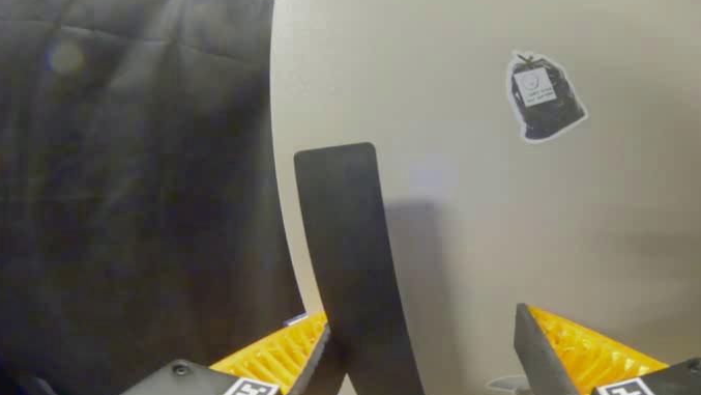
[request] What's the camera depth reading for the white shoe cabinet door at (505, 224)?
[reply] Approximately 0.143m
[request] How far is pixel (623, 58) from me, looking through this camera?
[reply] Approximately 0.124m
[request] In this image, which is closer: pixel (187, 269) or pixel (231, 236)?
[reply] Pixel (187, 269)
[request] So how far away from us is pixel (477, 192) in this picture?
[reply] Approximately 0.146m
